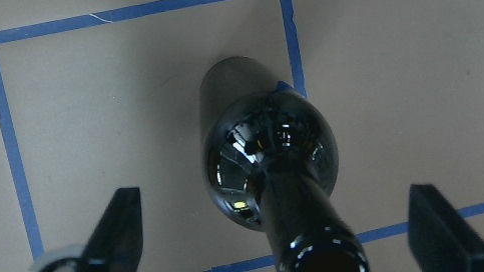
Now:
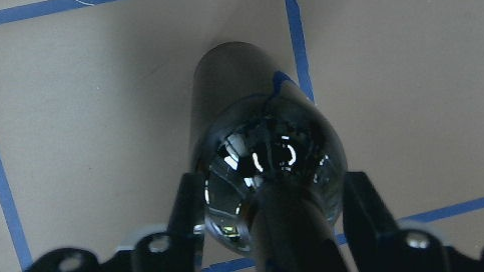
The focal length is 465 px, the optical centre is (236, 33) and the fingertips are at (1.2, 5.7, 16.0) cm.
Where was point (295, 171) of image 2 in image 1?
[294, 147]
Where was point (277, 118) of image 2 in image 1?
[278, 110]
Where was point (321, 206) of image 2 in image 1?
[317, 180]
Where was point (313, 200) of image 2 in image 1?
[311, 175]
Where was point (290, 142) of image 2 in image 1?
[289, 129]
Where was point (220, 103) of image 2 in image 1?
[226, 102]
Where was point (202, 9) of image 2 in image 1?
[209, 27]
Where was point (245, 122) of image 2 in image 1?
[249, 113]
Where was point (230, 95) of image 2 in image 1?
[235, 95]
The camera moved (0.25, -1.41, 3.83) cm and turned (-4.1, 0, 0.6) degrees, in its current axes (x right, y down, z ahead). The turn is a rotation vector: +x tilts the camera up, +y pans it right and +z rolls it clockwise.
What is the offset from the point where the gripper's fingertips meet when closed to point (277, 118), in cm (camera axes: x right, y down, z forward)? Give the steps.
Match in image 1: (278, 110)
Lens distortion: small
Without the rotation = (278, 110) rotated by (4.1, 0, -0.6) degrees = (278, 76)
Disparity in y = 76 − 118 = -42 px
Pixels from centre = 76 − 33 = 43 px
Depth = (focal length × move down − pixels from centre × move ahead) ÷ disparity = (465 × (-1.41) − 43 × 3.83) ÷ (-42) = (-655.65 − 164.69) ÷ (-42) = -820.34 ÷ (-42) = 19.5 cm
Right of the camera = (x − centre x) × depth ÷ focal length = (277 − 236) × 19.5 ÷ 465 = 1.7 cm
Down from the camera = (y − centre y) × depth ÷ focal length = (118 − 33) × 19.5 ÷ 465 = 3.6 cm
From the fingertips = (right, down, depth) − fingertips = (1.7, 3.6, 19.5) − (1.2, 5.7, 16.0) = (0.5, -2.1, 3.5) cm
Between the fingers? no
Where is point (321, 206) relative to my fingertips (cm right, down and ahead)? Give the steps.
Match in image 1: (317, 180)
Lens distortion: small
Without the rotation = (317, 180) rotated by (4.1, 0, -0.6) degrees = (317, 143)
Disparity in y = 143 − 206 = -63 px
Pixels from centre = 143 − 33 = 110 px
Depth = (focal length × move down − pixels from centre × move ahead) ÷ disparity = (465 × (-1.41) − 110 × 3.83) ÷ (-63) = (-655.65 − 421.3) ÷ (-63) = -1076.95 ÷ (-63) = 17.1 cm
Right of the camera = (x − centre x) × depth ÷ focal length = (321 − 236) × 17.1 ÷ 465 = 3.1 cm
Down from the camera = (y − centre y) × depth ÷ focal length = (206 − 33) × 17.1 ÷ 465 = 6.4 cm
From the fingertips = (right, down, depth) − fingertips = (3.1, 6.4, 17.1) − (1.2, 5.7, 16.0) = (1.9, 0.7, 1.1) cm
Between the fingers? maybe
